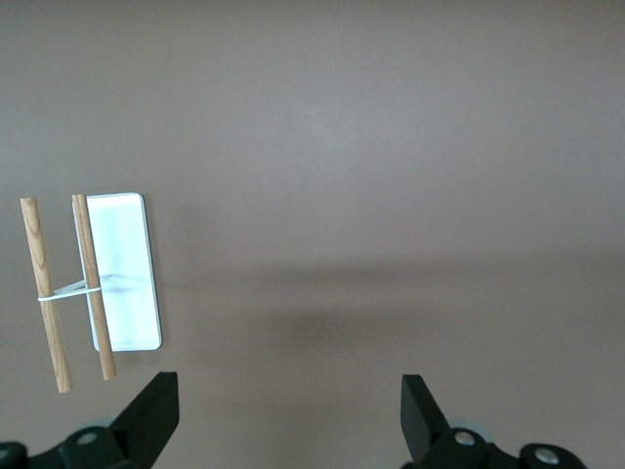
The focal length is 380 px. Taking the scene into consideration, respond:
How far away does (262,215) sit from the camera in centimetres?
54.4

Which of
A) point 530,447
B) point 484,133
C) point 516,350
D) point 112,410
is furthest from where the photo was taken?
point 112,410

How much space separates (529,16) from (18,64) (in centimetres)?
70.4

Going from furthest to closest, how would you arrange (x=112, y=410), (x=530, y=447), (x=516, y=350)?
(x=112, y=410) > (x=516, y=350) > (x=530, y=447)

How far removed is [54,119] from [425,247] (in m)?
0.566

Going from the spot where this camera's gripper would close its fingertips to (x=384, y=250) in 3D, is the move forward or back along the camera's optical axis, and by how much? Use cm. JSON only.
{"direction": "forward", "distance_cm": 37.5}

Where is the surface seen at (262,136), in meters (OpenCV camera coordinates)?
(-0.074, -0.143, 0.528)

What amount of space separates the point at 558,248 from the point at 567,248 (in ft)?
0.043

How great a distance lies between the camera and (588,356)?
0.540m

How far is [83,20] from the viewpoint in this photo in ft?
1.714

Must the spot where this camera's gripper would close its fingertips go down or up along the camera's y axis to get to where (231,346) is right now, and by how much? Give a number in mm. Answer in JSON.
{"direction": "down", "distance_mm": 101}

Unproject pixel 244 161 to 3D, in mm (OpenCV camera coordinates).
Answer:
(-100, -109, 535)

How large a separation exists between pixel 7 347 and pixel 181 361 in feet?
0.937

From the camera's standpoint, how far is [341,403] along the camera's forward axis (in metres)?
0.576

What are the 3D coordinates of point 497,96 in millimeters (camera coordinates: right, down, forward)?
(242, -190, 500)

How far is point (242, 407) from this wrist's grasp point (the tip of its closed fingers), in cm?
48.1

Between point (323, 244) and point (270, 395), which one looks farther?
point (270, 395)

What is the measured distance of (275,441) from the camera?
1.944 ft

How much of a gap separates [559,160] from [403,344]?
1.087ft

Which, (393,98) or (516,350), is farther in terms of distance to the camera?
(516,350)

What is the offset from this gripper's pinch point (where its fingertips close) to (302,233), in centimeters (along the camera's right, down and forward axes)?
(-0.9, -7.0, 37.9)

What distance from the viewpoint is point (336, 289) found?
55.2 centimetres

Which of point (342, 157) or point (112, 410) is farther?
point (112, 410)

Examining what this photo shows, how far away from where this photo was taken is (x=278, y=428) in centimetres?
58.9

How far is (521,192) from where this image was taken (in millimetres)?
515

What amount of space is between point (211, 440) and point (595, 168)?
0.690 m

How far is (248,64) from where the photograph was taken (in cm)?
51.6
